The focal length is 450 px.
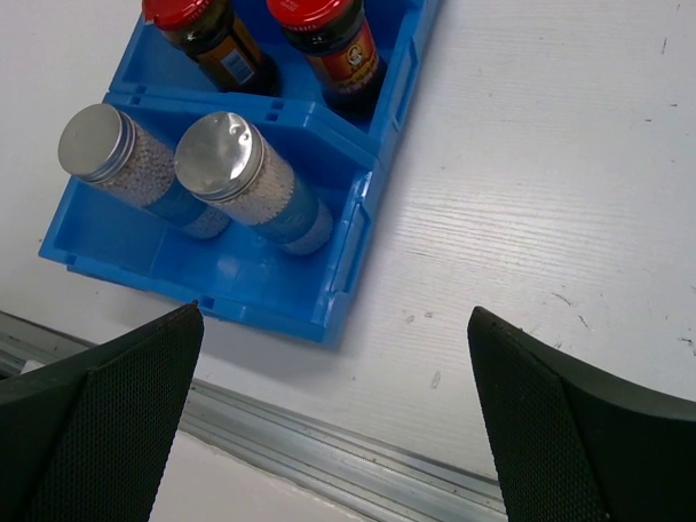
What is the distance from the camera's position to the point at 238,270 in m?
0.43

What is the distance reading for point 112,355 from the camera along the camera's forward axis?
0.10 m

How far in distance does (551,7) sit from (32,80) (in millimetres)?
647

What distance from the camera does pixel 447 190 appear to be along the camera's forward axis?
39.2 centimetres

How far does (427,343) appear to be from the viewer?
36.4cm

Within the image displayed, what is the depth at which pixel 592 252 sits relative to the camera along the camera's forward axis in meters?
0.34

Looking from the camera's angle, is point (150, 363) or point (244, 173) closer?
point (150, 363)

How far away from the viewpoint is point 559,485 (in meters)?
0.08

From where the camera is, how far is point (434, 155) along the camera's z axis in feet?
1.33

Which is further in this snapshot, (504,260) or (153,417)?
(504,260)

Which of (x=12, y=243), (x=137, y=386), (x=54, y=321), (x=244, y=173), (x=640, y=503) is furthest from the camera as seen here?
(x=12, y=243)

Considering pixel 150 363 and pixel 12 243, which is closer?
pixel 150 363

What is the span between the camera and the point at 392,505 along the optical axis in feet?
1.14

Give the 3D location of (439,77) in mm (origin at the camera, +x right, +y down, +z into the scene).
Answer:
(86, -174, 423)

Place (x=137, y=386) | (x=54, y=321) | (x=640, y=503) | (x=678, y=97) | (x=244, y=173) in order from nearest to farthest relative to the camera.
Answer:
(x=640, y=503)
(x=137, y=386)
(x=244, y=173)
(x=678, y=97)
(x=54, y=321)

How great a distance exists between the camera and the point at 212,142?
0.927 feet

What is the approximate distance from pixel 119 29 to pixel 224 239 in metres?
0.35

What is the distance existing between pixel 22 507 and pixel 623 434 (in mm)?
94

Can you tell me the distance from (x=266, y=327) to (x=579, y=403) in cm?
25.0

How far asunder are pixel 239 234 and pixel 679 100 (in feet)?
1.30

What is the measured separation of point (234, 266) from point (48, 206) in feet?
0.92

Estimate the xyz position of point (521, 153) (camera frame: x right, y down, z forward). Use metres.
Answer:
(0.148, -0.091, 0.380)

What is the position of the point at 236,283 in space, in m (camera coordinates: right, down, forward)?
(-0.107, 0.021, 0.430)
